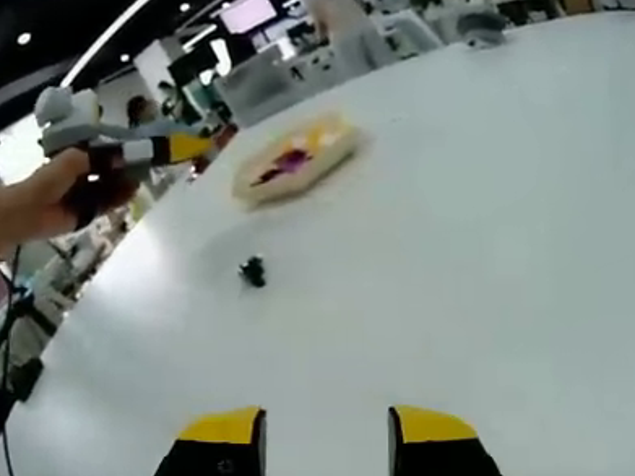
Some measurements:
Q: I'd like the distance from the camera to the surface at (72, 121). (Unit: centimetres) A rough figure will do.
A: About 26 centimetres.
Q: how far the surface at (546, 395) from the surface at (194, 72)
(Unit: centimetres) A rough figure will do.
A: About 409 centimetres.
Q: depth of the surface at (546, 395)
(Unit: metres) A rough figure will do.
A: About 0.12 metres.
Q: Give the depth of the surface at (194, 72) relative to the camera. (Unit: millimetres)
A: About 3392 millimetres.
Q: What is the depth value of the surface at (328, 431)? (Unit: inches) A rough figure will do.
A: About 6 inches.
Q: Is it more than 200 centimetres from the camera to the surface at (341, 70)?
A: Yep.
